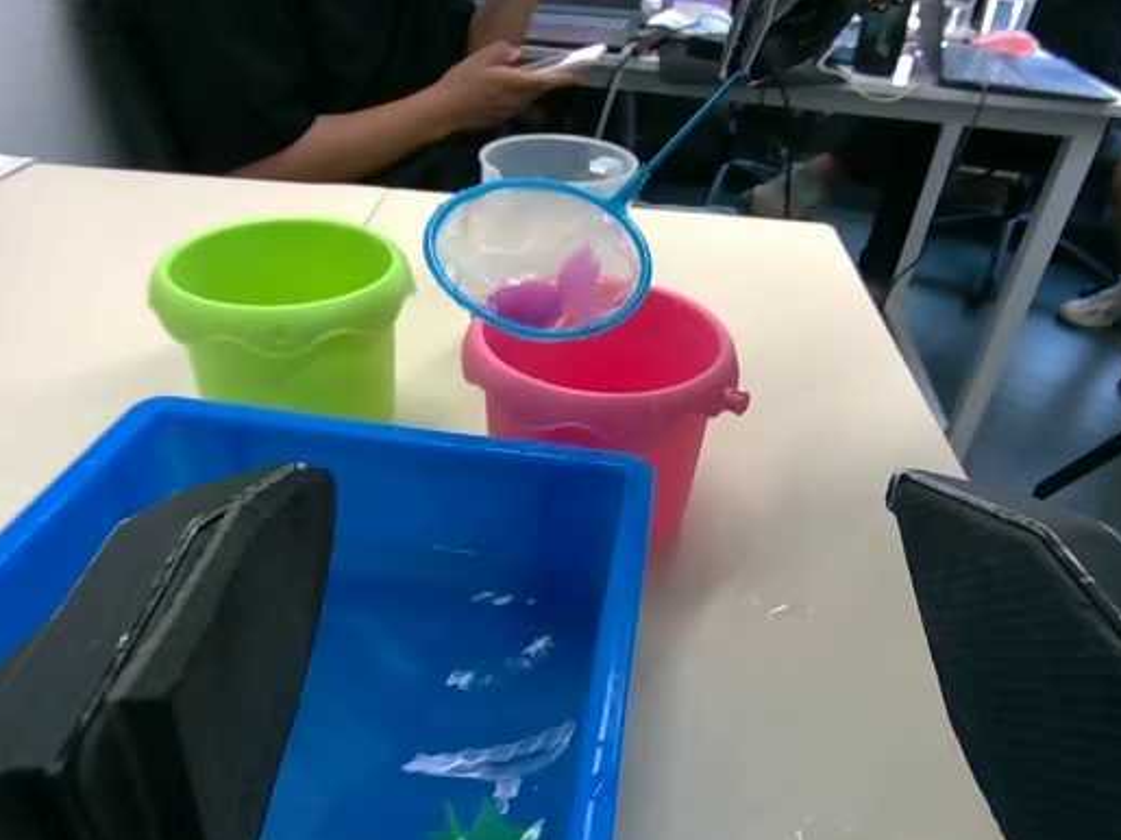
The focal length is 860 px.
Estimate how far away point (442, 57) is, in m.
1.050
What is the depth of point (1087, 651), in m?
0.067
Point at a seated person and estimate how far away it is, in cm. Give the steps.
Location: (331, 35)
Edges: (153, 57), (516, 57)
Apparent span = 516 - 153 = 363 px
Real span ≈ 39.2 cm
Depth = focal length · real span / apparent span = 860 · 39.2 / 363 = 92.9 cm
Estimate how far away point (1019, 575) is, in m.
0.075
